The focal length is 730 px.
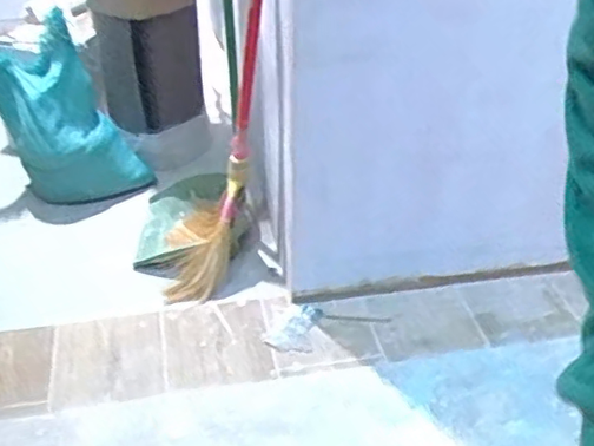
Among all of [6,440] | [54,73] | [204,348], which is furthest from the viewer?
[54,73]

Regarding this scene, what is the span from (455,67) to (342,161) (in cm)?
25.4

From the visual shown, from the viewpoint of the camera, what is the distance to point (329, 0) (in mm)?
1103

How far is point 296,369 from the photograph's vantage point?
1310 millimetres

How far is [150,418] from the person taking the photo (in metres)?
1.210

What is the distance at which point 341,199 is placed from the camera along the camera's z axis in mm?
1327

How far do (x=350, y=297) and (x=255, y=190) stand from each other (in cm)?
30.3

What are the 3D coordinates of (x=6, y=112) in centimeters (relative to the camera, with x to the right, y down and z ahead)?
(-64.2, -24.3, 161.0)

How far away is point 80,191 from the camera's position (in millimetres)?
1663

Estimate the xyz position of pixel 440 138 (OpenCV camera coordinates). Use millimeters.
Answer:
(261, -153, 1336)

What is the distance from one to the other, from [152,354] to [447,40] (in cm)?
75.8

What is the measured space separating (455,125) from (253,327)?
1.734ft

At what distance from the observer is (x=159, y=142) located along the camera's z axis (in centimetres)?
177.7

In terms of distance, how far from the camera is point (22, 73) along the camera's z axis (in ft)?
5.119

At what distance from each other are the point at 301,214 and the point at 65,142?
0.605 meters

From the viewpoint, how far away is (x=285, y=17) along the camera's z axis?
3.572 ft

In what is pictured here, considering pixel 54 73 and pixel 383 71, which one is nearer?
pixel 383 71

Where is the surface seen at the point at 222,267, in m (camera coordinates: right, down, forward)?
(-0.143, 0.085, 1.391)

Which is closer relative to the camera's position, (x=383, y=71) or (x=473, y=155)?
(x=383, y=71)

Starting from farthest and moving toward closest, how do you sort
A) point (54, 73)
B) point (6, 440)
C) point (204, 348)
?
1. point (54, 73)
2. point (204, 348)
3. point (6, 440)

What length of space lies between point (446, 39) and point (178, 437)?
2.624 ft

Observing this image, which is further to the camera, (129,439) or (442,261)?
(442,261)

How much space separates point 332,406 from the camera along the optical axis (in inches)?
48.09
